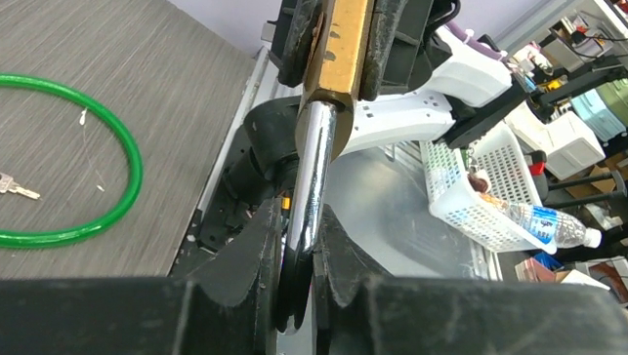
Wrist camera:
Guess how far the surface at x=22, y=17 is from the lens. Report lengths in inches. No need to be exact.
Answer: Around 18 in.
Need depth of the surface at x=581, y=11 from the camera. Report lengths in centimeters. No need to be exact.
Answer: Around 78 cm.
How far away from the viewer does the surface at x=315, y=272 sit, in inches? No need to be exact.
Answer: Around 4 in.
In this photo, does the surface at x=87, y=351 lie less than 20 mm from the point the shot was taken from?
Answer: Nope.
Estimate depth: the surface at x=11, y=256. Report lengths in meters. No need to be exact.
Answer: Around 0.34 m.
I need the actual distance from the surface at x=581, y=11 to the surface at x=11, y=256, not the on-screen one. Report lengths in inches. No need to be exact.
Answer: Around 37 in.
